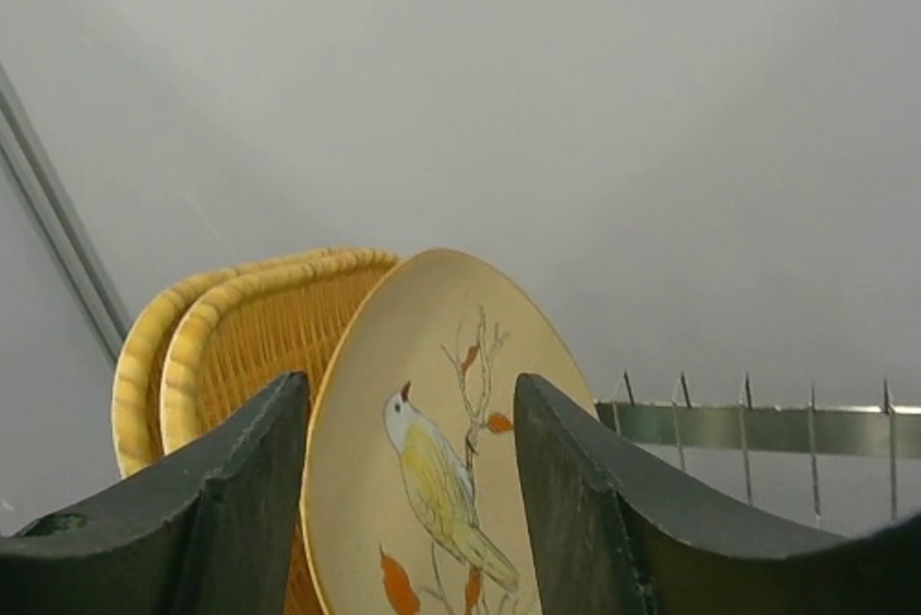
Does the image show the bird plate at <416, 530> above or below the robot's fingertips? below
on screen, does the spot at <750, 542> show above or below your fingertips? below
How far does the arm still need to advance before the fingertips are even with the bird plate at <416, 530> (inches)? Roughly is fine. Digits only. 1
